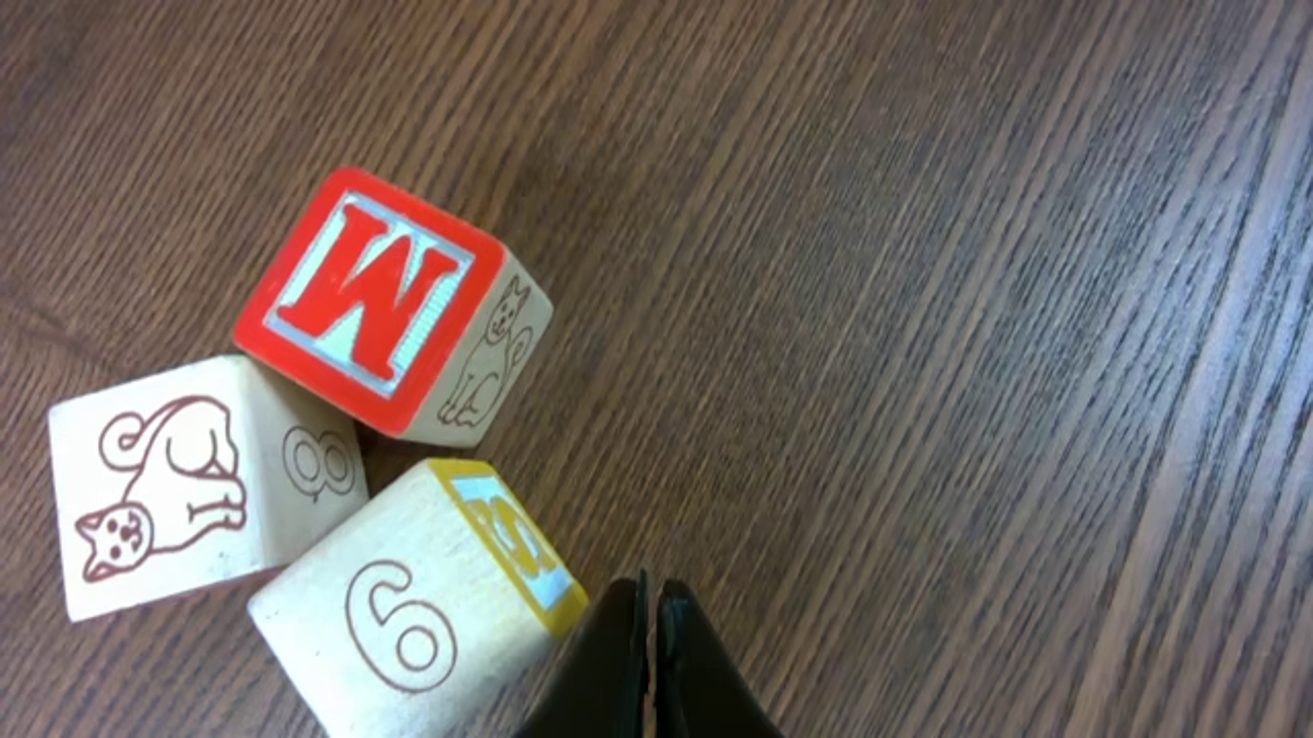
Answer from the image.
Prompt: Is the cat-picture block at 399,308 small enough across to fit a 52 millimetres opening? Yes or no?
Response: yes

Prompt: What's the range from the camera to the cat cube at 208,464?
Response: It's 89 millimetres away.

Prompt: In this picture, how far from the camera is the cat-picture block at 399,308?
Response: Maybe 91 millimetres.

